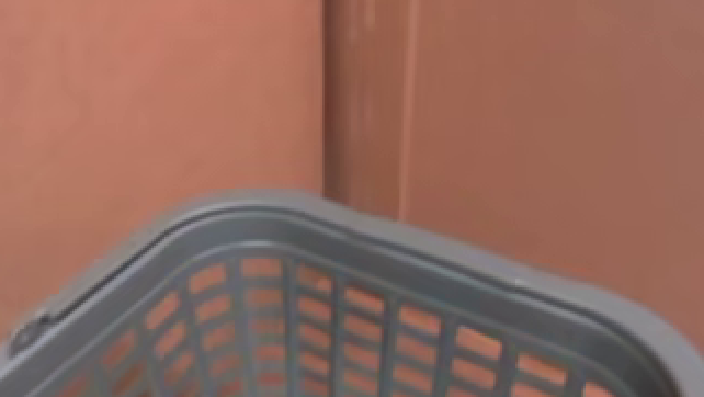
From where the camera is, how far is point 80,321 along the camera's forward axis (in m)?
0.352

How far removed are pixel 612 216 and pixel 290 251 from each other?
32.4 centimetres

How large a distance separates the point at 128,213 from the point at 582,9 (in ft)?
1.241

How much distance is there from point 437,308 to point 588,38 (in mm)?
284

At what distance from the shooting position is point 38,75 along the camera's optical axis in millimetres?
435

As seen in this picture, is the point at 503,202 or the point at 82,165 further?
the point at 503,202

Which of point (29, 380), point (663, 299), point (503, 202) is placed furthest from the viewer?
point (503, 202)

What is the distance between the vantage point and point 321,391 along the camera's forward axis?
1.555ft

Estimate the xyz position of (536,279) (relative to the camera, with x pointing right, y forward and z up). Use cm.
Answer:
(9.1, 35.9, -4.1)

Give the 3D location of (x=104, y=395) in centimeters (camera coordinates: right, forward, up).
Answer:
(-13.7, 38.1, -10.9)

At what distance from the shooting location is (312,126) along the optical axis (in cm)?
74.9

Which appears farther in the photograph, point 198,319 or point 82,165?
point 82,165

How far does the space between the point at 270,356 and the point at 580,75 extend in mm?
326

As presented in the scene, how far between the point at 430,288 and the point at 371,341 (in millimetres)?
63

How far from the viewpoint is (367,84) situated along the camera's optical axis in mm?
702

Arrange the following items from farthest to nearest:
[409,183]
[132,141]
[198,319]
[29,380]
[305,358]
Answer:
1. [409,183]
2. [132,141]
3. [305,358]
4. [198,319]
5. [29,380]

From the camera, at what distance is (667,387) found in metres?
0.310

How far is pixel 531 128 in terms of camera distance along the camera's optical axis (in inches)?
24.50

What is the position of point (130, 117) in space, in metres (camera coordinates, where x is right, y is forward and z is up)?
(-0.163, 0.518, 0.059)

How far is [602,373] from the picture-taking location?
341 millimetres

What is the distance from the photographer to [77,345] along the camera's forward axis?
1.166ft

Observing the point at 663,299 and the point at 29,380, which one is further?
the point at 663,299

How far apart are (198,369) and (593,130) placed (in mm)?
365
